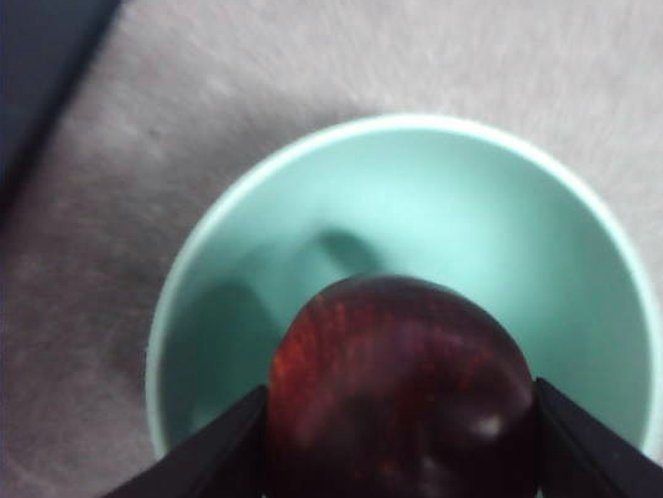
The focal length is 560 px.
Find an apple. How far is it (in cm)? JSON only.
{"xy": [401, 436], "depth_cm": 9.5}
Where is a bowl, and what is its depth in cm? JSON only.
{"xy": [453, 203], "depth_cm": 17.1}
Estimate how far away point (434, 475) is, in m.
0.094
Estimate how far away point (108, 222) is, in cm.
18.1
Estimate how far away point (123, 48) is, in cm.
18.7
